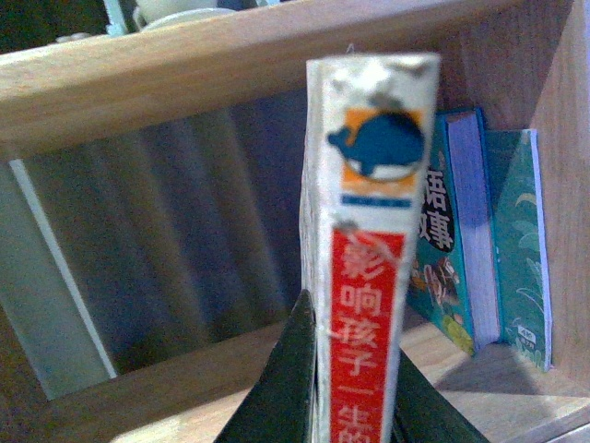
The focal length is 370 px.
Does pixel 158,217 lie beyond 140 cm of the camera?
no
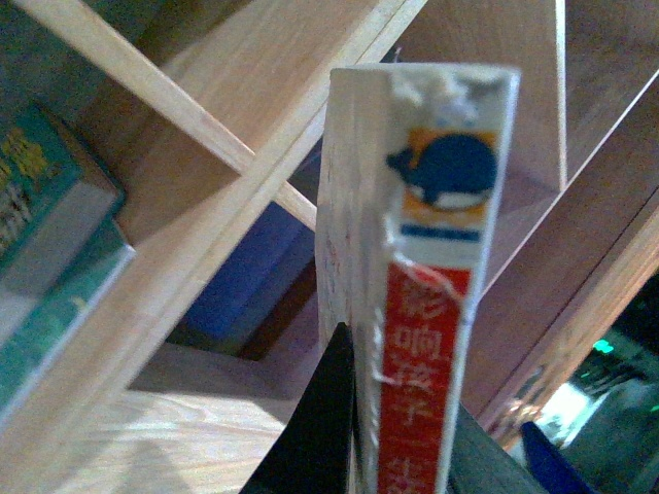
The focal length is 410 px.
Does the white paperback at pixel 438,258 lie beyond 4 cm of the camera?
yes
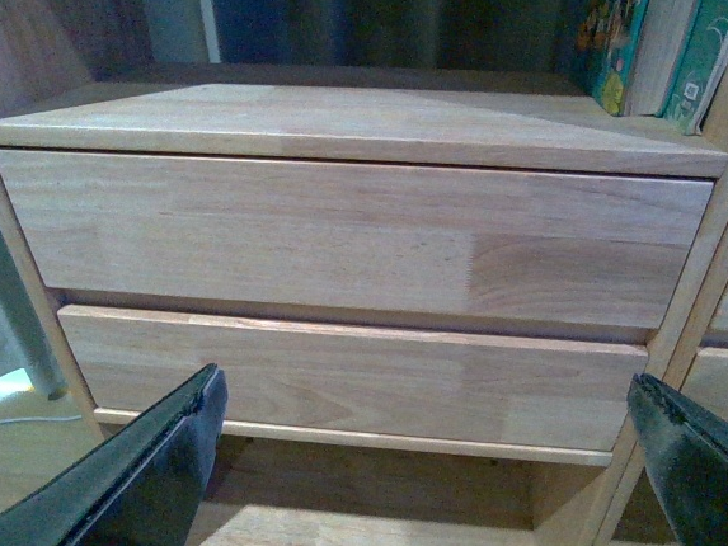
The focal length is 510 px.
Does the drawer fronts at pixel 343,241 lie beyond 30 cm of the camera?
yes
